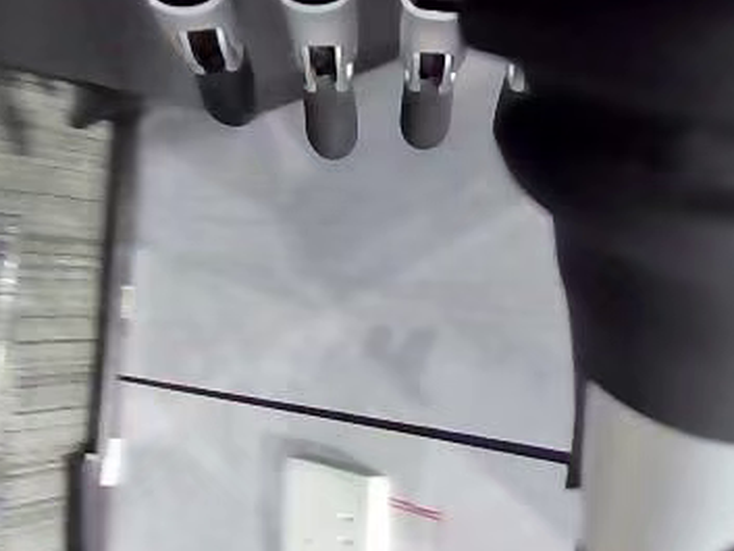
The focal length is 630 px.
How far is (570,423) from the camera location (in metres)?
0.292

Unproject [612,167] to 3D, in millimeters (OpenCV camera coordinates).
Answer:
(24, -10, 59)

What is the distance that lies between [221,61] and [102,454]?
557 mm

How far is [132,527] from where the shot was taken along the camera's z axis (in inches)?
26.61

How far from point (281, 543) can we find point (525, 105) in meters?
0.463

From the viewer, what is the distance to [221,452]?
0.548m

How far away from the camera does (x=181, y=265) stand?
2.005 feet

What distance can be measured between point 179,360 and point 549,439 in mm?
402

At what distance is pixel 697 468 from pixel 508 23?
53mm

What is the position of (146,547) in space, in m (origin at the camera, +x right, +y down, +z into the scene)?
(-0.213, 0.263, 0.651)

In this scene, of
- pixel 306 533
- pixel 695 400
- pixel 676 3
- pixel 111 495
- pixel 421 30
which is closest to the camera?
pixel 676 3

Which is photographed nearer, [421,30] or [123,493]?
[421,30]

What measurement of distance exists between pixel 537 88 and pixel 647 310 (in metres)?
0.026

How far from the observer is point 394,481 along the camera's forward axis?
15.07 inches

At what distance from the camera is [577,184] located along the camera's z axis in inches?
2.41

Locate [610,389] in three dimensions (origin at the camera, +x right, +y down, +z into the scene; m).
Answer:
(0.029, 0.014, 0.075)

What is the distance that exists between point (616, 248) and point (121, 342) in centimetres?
63.2

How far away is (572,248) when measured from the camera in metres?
0.069

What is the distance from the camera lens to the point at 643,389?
7.0 cm

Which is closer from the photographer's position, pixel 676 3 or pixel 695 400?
pixel 676 3

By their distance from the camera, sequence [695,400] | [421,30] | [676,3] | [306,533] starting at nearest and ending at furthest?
[676,3] < [695,400] < [421,30] < [306,533]

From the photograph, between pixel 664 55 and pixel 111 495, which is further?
pixel 111 495

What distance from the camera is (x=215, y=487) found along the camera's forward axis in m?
0.557
